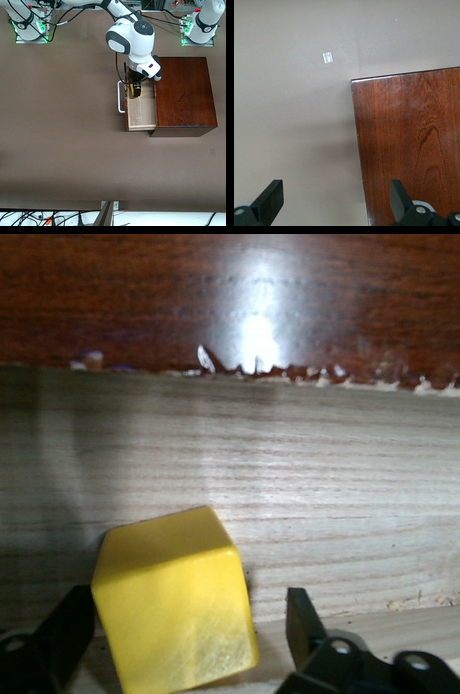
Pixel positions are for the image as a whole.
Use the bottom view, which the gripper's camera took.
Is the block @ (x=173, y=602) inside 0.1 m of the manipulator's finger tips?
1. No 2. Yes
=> 2
